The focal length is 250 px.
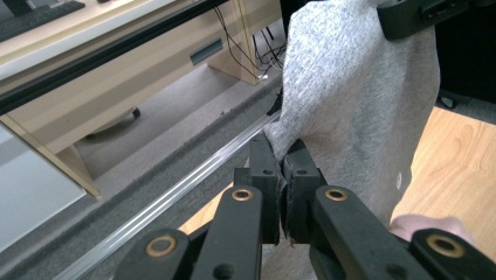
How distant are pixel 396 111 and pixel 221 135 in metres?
1.279

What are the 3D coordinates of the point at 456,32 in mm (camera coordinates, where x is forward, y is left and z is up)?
(1035, -855, 440)

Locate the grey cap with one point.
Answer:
(356, 87)

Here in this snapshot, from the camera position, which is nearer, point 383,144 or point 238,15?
point 383,144

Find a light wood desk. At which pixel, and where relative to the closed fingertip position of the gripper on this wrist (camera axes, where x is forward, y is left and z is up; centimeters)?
[118,76], offset (101.8, 59.1, 29.4)

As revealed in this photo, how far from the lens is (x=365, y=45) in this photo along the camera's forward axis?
0.429 ft

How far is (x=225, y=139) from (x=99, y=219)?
72.2cm

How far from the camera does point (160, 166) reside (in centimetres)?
135.8

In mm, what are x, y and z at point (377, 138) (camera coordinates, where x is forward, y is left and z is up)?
(165, -84, 1)

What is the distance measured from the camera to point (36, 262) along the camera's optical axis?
1108mm

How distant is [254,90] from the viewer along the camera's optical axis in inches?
65.31

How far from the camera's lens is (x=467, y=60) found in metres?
1.073

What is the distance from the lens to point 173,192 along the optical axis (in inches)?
47.85

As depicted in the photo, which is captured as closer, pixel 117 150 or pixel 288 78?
pixel 288 78

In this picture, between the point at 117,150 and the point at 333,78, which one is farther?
the point at 117,150

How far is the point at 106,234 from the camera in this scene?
113.2 centimetres

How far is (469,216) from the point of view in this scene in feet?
1.114

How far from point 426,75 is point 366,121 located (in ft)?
0.186

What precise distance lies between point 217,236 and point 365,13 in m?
0.139
